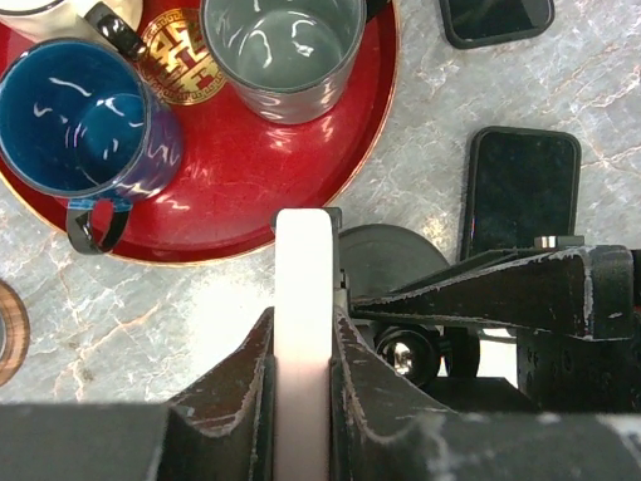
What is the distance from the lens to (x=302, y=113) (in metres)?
0.321

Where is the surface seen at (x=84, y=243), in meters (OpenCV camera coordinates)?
(-0.135, 0.001, 0.279)

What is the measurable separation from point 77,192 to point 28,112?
0.220 ft

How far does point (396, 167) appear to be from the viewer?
358mm

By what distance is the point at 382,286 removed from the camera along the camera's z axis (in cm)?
33.8

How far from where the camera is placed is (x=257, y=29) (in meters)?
0.344

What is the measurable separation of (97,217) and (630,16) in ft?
1.333

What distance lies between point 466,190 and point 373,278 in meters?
0.094

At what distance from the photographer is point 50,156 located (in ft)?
1.006

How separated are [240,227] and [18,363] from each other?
0.192 meters

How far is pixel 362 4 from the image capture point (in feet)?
0.879

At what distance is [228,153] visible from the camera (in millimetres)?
355

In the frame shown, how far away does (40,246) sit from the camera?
0.357m

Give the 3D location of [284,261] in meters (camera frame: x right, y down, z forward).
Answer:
(-0.008, 0.005, 0.112)

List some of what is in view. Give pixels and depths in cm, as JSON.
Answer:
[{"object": "phone", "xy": [304, 261], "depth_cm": 11.2}, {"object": "round red tray", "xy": [241, 191], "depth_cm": 35.4}]

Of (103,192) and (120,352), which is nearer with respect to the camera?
(103,192)

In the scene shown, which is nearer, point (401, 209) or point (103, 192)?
point (103, 192)

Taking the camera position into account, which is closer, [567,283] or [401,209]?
[567,283]
